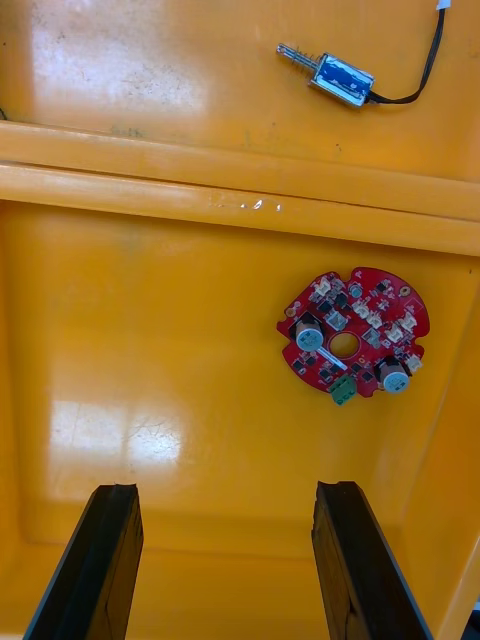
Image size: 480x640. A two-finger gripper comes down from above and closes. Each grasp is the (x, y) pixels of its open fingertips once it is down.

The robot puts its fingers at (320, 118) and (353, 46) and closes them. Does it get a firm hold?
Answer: Yes

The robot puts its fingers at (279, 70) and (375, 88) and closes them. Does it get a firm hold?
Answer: No

